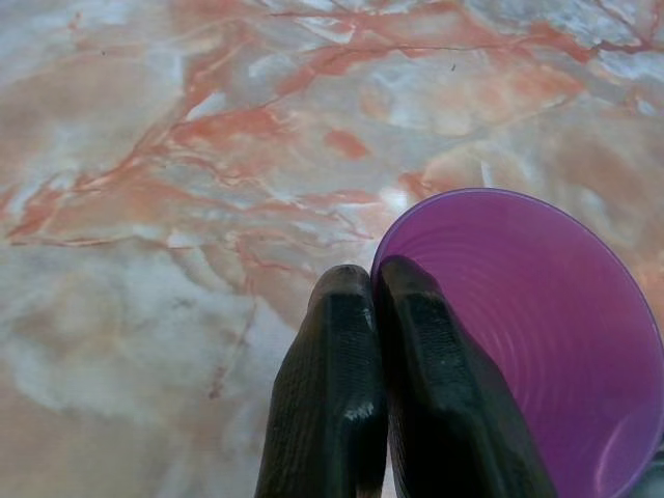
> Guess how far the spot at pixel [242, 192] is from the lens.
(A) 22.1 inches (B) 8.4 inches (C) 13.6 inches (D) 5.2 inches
(B)
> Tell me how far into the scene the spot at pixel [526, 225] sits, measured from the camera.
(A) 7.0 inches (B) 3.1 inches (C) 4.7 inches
(C)
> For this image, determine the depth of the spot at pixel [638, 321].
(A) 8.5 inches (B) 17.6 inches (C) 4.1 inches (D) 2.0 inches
(C)
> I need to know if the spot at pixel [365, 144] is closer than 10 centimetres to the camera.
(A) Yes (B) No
(B)
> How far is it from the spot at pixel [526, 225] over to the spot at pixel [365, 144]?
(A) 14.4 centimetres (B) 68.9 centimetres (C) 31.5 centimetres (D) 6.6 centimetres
(A)
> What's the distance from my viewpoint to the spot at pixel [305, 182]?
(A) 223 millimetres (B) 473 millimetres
(A)
